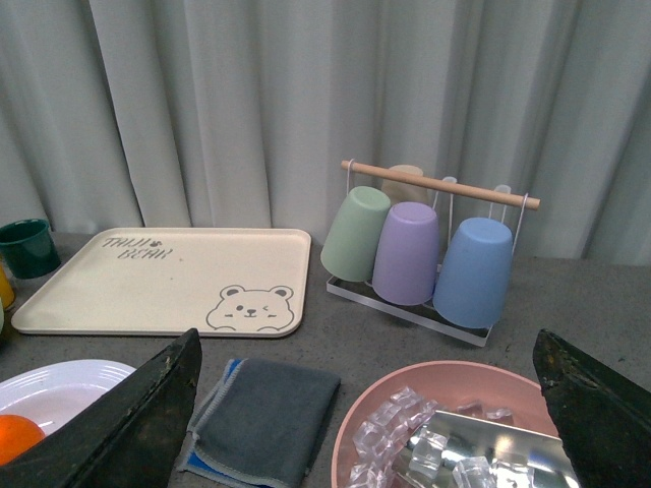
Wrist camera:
Hooking the orange at 21,434 and towing it rightward across the picture would take it which way, away from the centre or toward the centre?

Toward the centre.

Suppose a robot must pull the plate at 51,393, not push it, so it ends up further off-centre in the image. Which side of the plate at 51,393 should the gripper hold, right or left?

Left.

